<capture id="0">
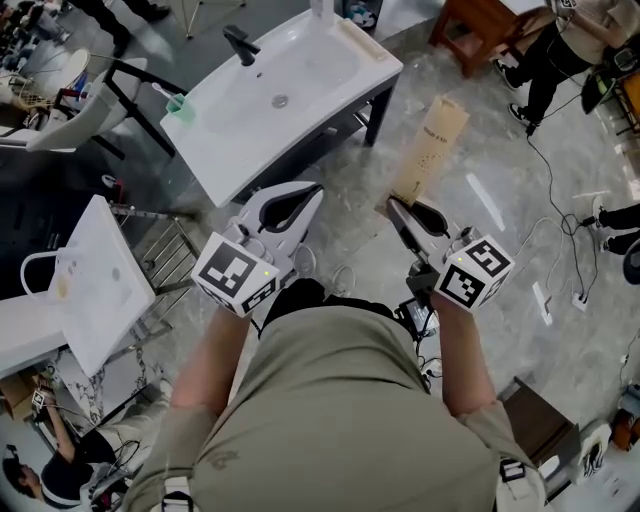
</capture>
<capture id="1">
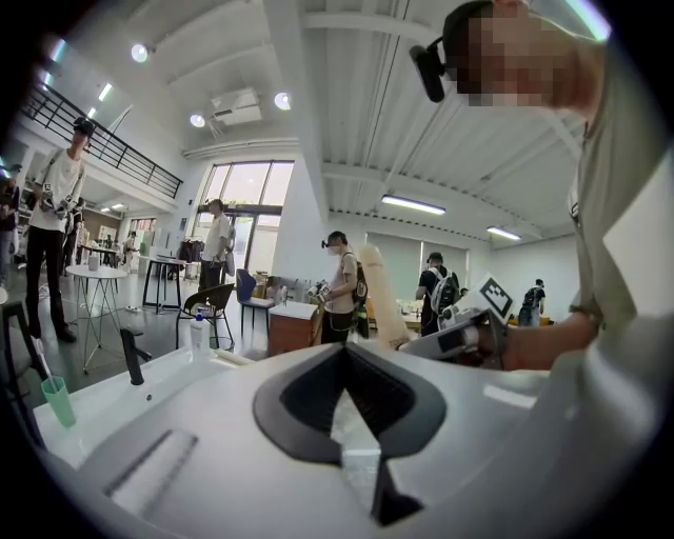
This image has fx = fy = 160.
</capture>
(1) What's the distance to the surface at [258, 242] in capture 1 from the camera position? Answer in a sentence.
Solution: The depth at the surface at [258, 242] in capture 1 is 4.31 m.
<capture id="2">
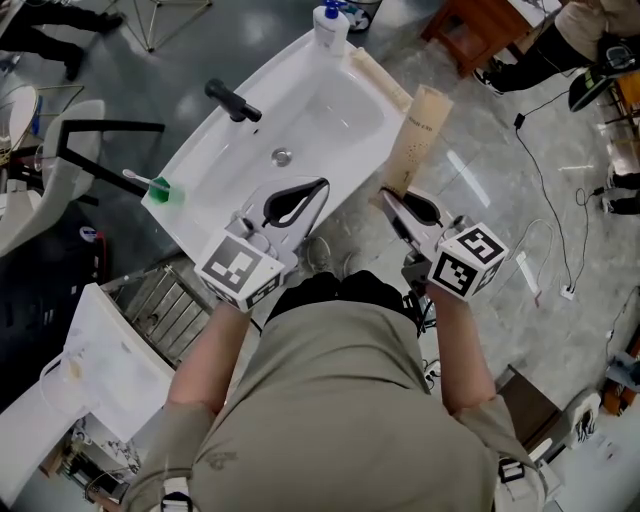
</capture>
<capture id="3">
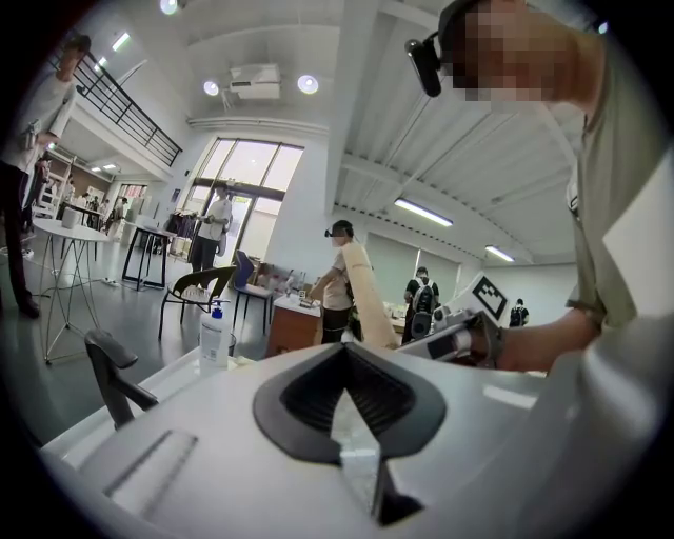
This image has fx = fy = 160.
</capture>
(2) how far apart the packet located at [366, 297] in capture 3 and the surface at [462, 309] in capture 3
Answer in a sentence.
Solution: The distance of the packet located at [366, 297] in capture 3 from the surface at [462, 309] in capture 3 is about 0.13 m.
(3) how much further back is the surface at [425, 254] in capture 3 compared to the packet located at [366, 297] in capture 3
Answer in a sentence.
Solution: Depth-wise, the surface at [425, 254] in capture 3 exceeds the packet located at [366, 297] in capture 3 by 4.30 m.
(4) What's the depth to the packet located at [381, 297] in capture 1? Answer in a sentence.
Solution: Relative to the camera, the packet located at [381, 297] in capture 1 sits at a depth of 0.22 m.
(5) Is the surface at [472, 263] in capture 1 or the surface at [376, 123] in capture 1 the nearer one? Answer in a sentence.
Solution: When the surface at [472, 263] in capture 1 and the surface at [376, 123] in capture 1 are compared by distance to the camera, the closer is the surface at [376, 123] in capture 1.
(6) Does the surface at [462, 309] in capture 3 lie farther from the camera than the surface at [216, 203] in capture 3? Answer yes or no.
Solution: No
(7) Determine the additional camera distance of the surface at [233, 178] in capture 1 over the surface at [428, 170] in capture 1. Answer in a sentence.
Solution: From the viewpoint, the surface at [233, 178] in capture 1 is farther than the surface at [428, 170] in capture 1 by approximately 2.46 m.
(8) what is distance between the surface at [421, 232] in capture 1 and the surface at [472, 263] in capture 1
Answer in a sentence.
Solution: A string stretched from the surface at [421, 232] in capture 1 to the surface at [472, 263] in capture 1 would measure 2.18 m.
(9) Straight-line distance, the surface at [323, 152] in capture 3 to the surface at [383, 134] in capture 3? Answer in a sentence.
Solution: Taking depth into account, the surface at [323, 152] in capture 3 and the surface at [383, 134] in capture 3 are 3.06 m apart.
